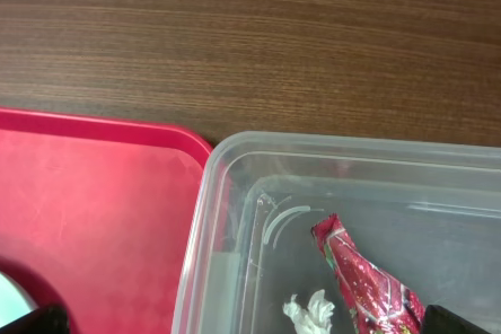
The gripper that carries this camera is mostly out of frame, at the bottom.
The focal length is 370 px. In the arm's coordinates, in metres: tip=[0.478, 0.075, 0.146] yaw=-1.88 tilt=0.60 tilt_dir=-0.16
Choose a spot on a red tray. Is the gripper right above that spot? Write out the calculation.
Red tray: at (52, 194)
Spot straight below the gripper: (267, 277)
Offset right in the picture ≈ -0.162 m
Offset up in the picture ≈ 0.057 m
Picture right, in the arm's axes = (cos(yaw), sin(yaw)) = (cos(-1.88), sin(-1.88)) = (-0.304, -0.953)
Picture up, in the arm's axes = (-sin(yaw), cos(yaw)) = (0.953, -0.304)
Move = offset right × picture right + offset up × picture up = -0.162 × (-0.304, -0.953) + 0.057 × (0.953, -0.304) = (0.104, 0.137) m
New position = tip + move = (0.478, 0.075) + (0.104, 0.137) = (0.582, 0.212) m
Distance to move = √(0.104² + 0.137²) = 0.172 m
Lined up (within 0.02 m)? 0.172 ≥ 0.02, so no
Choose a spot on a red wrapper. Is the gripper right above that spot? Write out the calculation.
Red wrapper: at (386, 307)
Spot straight below the gripper: (267, 277)
Offset right in the picture ≈ 0.070 m
Offset up in the picture ≈ -0.014 m
Picture right, in the arm's axes = (cos(yaw), sin(yaw)) = (cos(-1.88), sin(-1.88)) = (-0.304, -0.953)
Picture up, in the arm's axes = (-sin(yaw), cos(yaw)) = (0.953, -0.304)
Move = offset right × picture right + offset up × picture up = 0.070 × (-0.304, -0.953) + (-0.014) × (0.953, -0.304) = (-0.035, -0.062) m
New position = tip + move = (0.478, 0.075) + (-0.035, -0.062) = (0.443, 0.013) m
Distance to move = √((-0.035)² + (-0.062)²) = 0.071 m
Lined up (within 0.02 m)? 0.071 ≥ 0.02, so no
